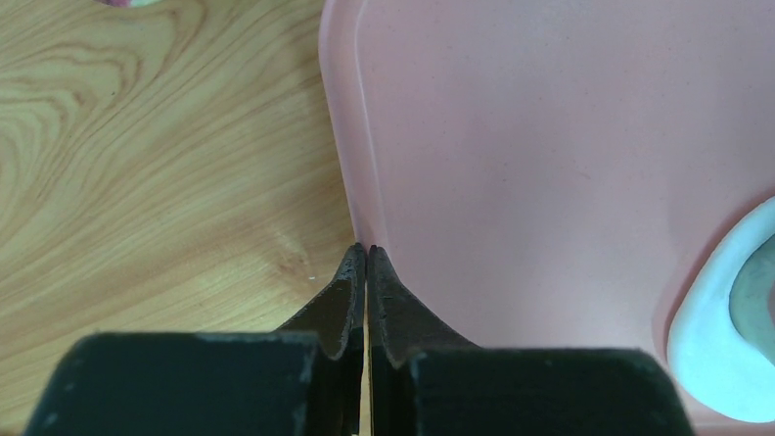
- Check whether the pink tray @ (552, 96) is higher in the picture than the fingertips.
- Yes.
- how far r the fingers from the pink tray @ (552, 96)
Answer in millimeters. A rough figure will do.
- About 80 millimetres.
